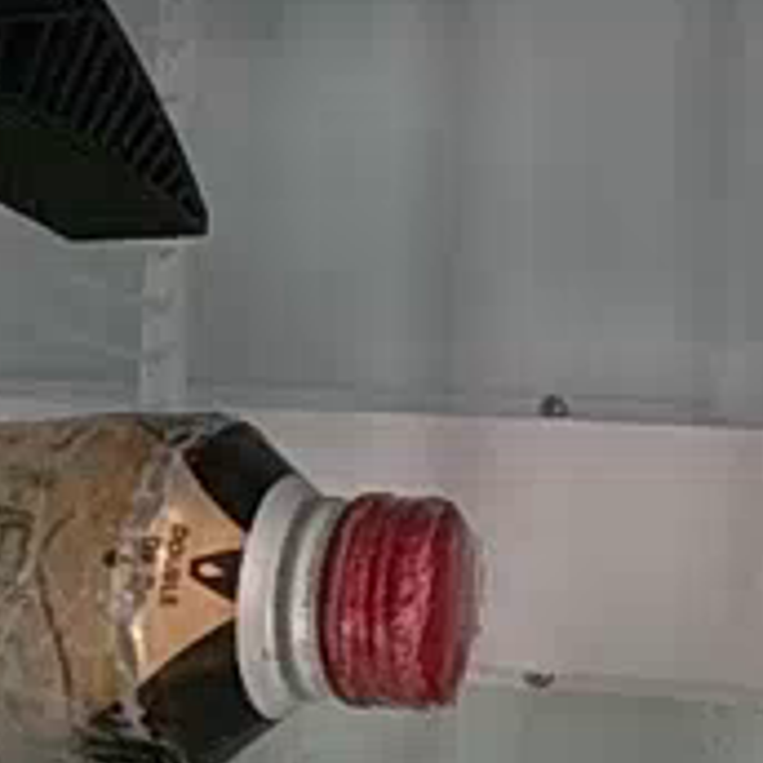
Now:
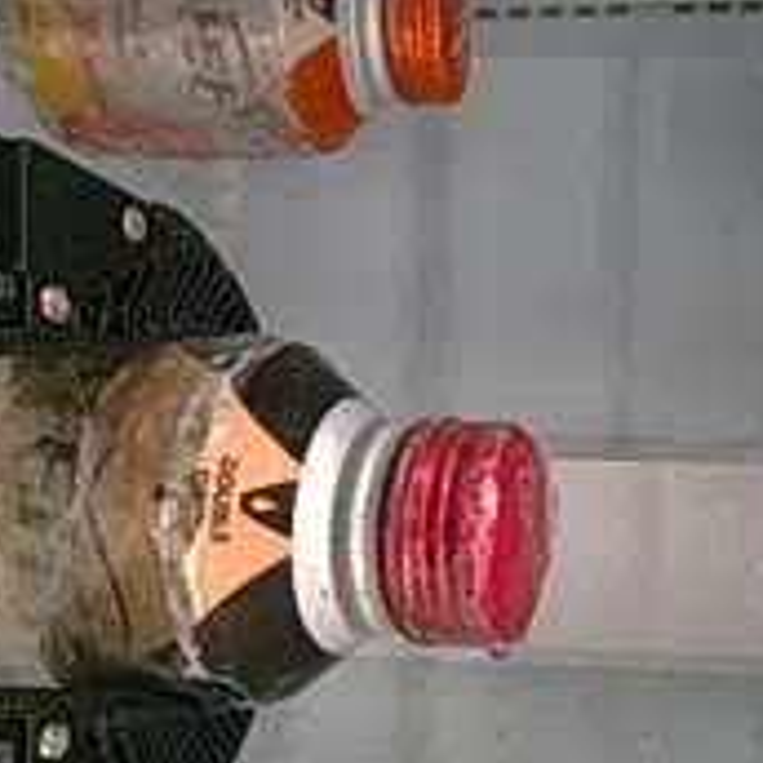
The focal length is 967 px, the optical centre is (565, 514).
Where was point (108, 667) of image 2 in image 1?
moved
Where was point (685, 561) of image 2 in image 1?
out of view
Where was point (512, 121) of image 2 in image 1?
out of view
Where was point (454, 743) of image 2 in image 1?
out of view
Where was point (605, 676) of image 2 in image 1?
[680, 711]
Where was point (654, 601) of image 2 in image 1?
[752, 616]
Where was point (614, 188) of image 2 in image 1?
[706, 49]
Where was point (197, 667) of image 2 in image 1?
moved
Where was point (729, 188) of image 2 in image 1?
out of view
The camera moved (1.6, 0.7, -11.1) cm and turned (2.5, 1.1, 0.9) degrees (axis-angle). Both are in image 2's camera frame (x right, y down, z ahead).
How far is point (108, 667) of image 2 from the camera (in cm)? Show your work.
In image 1: it moved, so can't triangulate
Estimated depth ~ 15.4 cm
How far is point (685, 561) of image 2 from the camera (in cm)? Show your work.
In image 1: out of view, so can't triangulate
Estimated depth ~ 41.4 cm
